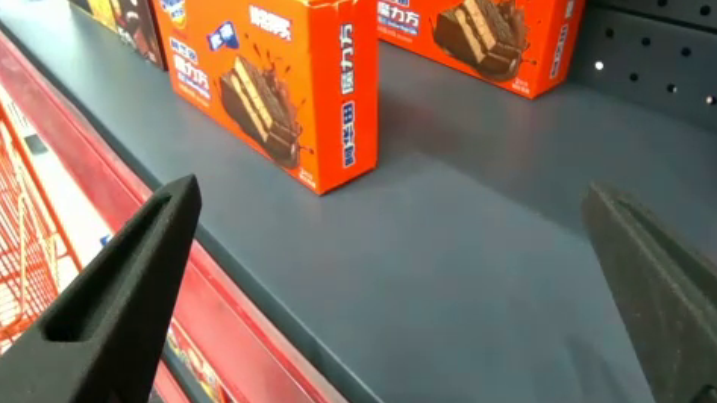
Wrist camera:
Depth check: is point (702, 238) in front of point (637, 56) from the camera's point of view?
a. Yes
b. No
a
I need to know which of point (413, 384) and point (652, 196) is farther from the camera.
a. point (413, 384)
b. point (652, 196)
b
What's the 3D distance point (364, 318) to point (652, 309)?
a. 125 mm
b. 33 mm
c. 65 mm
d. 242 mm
a
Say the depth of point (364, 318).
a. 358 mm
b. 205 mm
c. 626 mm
b
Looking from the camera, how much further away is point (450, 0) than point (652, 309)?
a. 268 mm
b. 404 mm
a
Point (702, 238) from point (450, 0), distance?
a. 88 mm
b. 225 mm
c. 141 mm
b
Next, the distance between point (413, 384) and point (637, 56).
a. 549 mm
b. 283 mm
b
